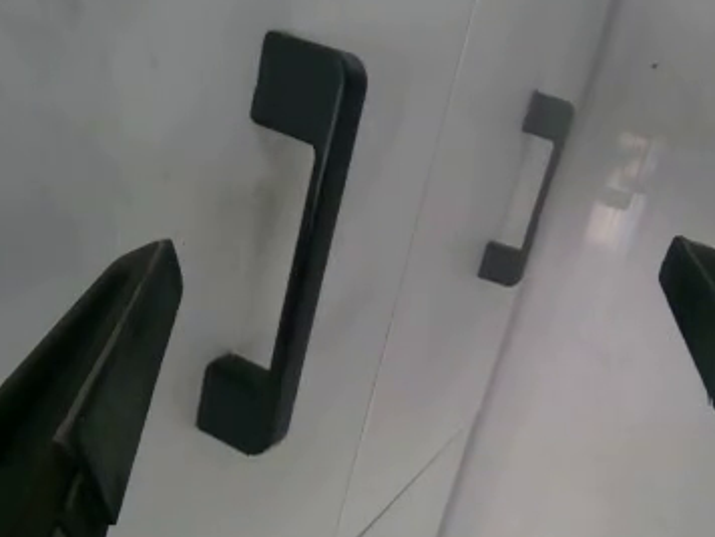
Estimate depth: the black bar handle seen at (314,248). Roughly 6.4 inches.
What is the distance between the camera and the spot at pixel (193,77)? Roughly 5.1 inches.
does the camera sit more than 3.7 inches from the spot at pixel (125,155)
Write 1 for yes and 0 for no. 1
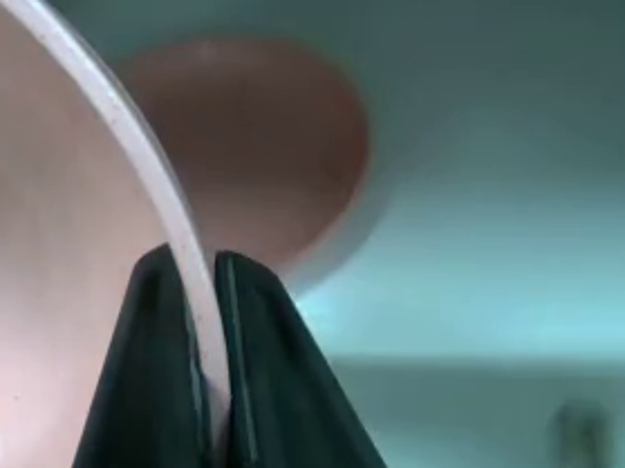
Estimate depth: the spot at pixel (614,269). Roughly 13.1 inches.
What is the distance between the camera and the spot at pixel (95,186)? Roughly 5.3 inches.
does the camera sit more than 10 inches from the spot at pixel (283,68)
Write 1 for yes and 0 for no. 1
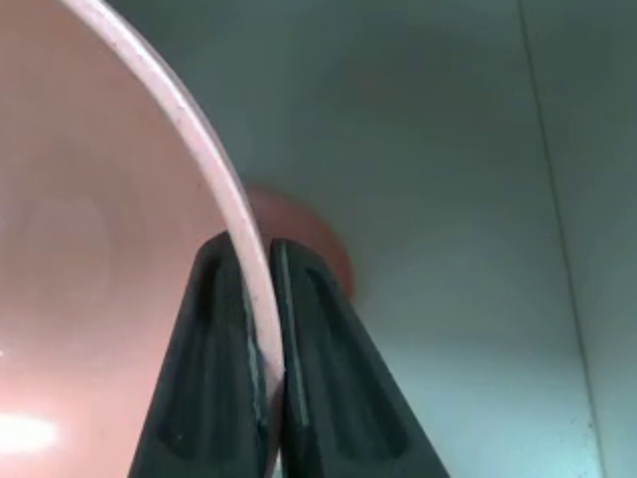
Estimate depth: the spot at pixel (293,77). Roughly 23.5 inches.
What is the distance between the camera and the spot at pixel (563,307)? Roughly 16.7 inches.
does the camera sit more than 2 inches from the spot at pixel (113,87)
Write 1 for yes and 0 for no. 1
